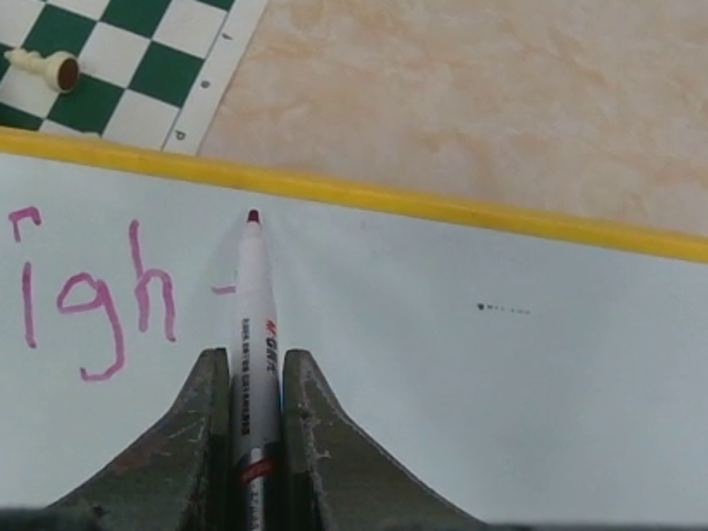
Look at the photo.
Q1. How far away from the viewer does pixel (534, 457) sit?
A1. I'd estimate 24.4 cm.

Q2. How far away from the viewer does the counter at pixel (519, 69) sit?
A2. I'd estimate 47.5 cm.

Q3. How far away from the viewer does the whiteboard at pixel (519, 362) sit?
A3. I'd estimate 22.8 cm.

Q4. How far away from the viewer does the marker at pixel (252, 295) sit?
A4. I'd estimate 15.8 cm.

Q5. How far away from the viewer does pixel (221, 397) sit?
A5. I'd estimate 10.8 cm.

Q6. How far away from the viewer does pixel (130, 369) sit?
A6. I'd estimate 23.1 cm.

